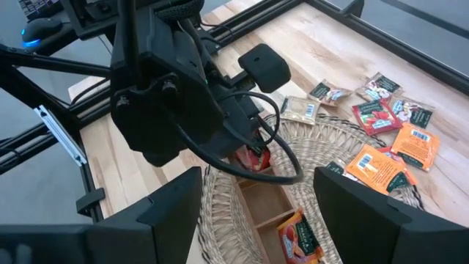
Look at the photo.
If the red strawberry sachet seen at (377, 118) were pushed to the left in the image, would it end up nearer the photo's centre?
yes

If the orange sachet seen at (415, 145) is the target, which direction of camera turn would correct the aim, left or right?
right

